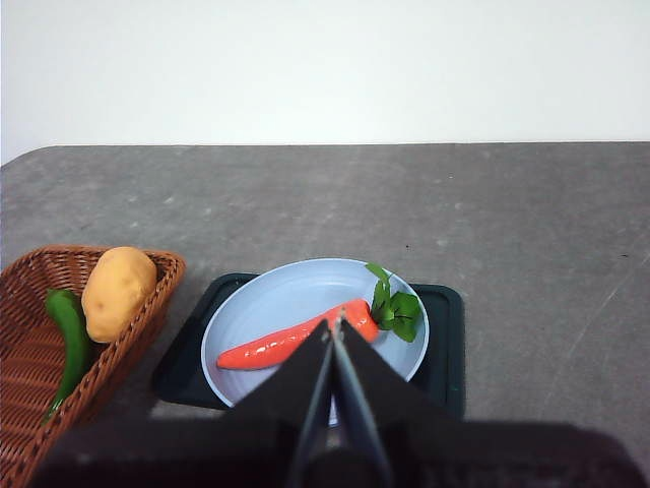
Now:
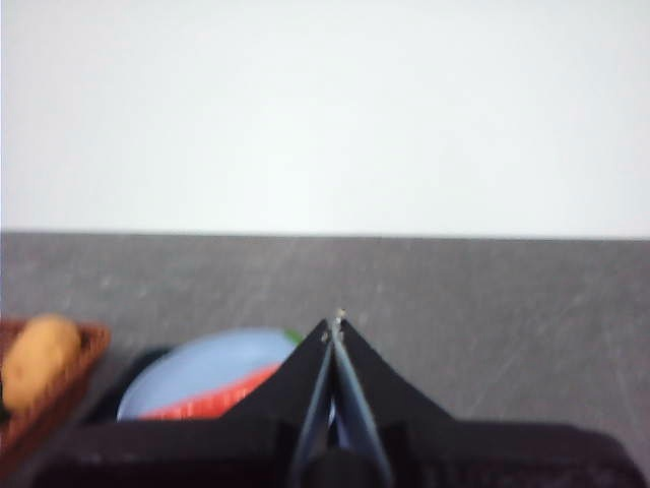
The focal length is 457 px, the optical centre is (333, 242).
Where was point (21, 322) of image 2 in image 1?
[95, 251]
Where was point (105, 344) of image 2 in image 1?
[179, 274]
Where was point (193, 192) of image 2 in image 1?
[247, 100]
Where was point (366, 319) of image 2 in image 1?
[445, 244]
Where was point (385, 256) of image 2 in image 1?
[461, 167]
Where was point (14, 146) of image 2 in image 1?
[59, 56]
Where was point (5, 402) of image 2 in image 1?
[90, 335]
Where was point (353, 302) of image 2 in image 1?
[429, 223]
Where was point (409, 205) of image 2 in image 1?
[490, 106]
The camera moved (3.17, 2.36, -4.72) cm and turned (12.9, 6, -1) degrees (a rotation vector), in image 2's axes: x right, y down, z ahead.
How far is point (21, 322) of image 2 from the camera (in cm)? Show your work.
Match in image 1: (95, 251)
Lens distortion: small
With the camera's turn undone = (95, 251) rotated by (-12.9, -6, 1) degrees = (21, 355)
Disparity in y = 355 - 322 = 33 px
Pixels from centre = 355 - 242 = 113 px
Depth = (focal length * move down - pixels from centre * move ahead) / disparity = (457 * 2.36 - 113 * (-4.72)) / 33 = (1078.52 - (-533.36)) / 33 = 1611.88 / 33 = 48.8 cm
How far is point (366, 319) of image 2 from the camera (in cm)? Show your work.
Match in image 1: (445, 244)
Lens distortion: small
With the camera's turn undone = (445, 244) rotated by (-12.9, -6, 1) degrees = (397, 349)
Disparity in x = 397 - 366 = 31 px
Pixels from centre = 397 - 333 = 64 px
Depth = (focal length * move right - pixels from centre * move ahead) / disparity = (457 * 3.17 - 64 * (-4.72)) / 31 = (1448.69 - (-302.08)) / 31 = 1750.77 / 31 = 56.5 cm
